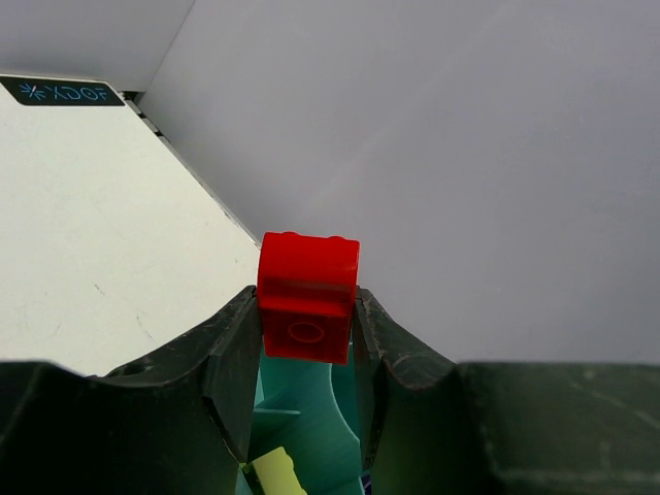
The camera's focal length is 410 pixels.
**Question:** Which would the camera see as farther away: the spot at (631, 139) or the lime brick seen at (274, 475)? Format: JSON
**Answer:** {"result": "spot at (631, 139)"}

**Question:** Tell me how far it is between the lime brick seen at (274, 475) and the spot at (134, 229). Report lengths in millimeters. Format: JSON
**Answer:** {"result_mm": 236}

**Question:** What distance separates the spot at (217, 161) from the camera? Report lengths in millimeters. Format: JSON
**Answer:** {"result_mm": 481}

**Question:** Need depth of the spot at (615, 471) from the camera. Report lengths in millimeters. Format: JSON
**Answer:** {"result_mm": 29}

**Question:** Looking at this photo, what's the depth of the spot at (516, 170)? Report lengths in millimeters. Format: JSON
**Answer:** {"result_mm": 371}

